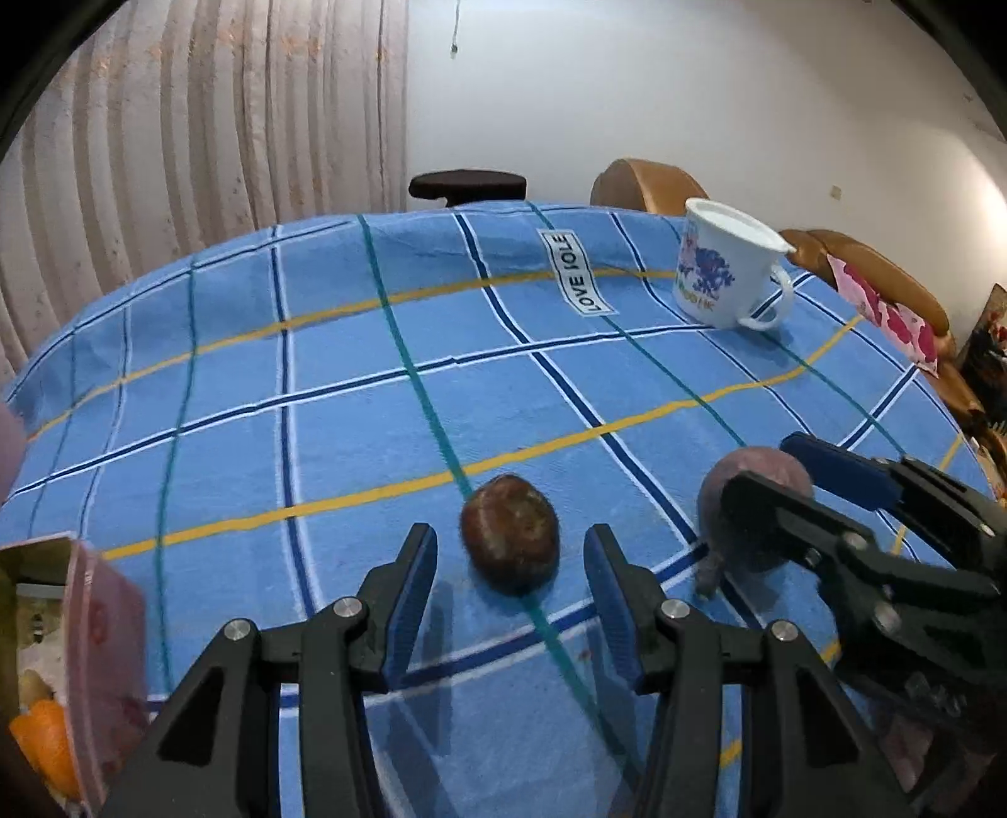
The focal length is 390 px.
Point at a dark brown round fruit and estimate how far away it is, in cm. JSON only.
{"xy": [508, 521], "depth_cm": 12.7}
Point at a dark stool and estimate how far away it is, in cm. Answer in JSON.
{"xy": [456, 185], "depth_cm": 160.8}
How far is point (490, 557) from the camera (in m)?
0.123
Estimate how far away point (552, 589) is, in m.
0.136
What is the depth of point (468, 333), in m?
0.249
